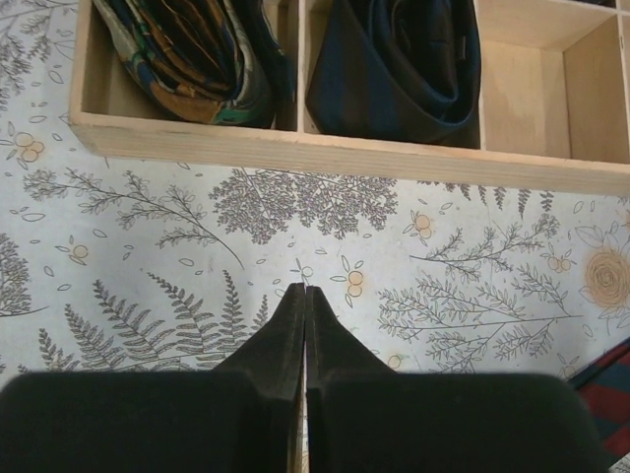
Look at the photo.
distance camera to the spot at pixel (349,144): 229 millimeters
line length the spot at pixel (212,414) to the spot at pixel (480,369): 285 millimeters
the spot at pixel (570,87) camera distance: 319 millimeters
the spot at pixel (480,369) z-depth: 280 millimeters
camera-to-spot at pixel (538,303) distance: 296 millimeters
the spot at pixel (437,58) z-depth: 218 millimeters
